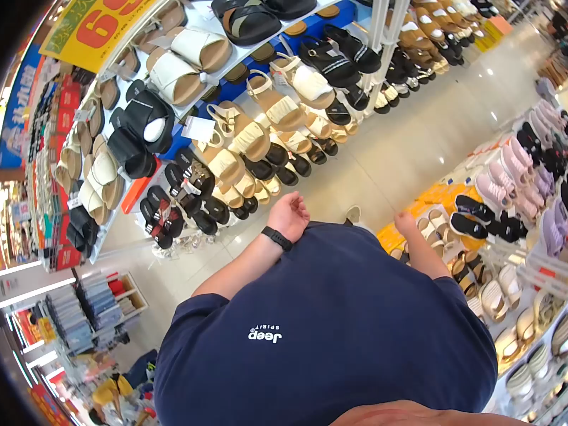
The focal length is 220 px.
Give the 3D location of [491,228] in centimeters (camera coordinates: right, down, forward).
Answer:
(108.8, 7.5, 75.7)

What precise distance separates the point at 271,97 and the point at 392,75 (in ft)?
2.329

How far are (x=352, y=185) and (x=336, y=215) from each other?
0.863 ft

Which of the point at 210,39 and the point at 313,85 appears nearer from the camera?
the point at 210,39

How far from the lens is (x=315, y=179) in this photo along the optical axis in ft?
5.423

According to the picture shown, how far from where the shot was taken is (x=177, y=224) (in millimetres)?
746

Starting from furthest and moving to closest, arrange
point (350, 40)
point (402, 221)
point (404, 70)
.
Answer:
point (404, 70), point (402, 221), point (350, 40)

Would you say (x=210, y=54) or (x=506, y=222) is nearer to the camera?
(x=210, y=54)

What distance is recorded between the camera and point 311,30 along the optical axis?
51.2 cm

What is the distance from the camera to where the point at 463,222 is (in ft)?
2.881

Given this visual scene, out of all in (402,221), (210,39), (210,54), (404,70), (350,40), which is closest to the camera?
(210,39)

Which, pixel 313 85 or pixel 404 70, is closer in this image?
pixel 313 85

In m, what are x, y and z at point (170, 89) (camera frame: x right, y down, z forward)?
(-0.219, -0.230, 0.321)

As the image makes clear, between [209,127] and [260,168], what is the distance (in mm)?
594

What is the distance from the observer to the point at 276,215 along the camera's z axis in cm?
44.7

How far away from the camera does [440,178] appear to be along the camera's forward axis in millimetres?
1350

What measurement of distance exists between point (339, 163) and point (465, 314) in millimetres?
1487

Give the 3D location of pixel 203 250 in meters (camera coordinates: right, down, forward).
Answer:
(-0.762, 0.348, 1.934)

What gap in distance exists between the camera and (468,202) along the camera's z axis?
0.792 metres

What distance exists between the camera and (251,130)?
0.616 m

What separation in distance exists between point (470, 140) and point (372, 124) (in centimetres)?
91.5

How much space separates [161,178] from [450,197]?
146.7 cm

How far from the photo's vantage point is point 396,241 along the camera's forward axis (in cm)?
111.9
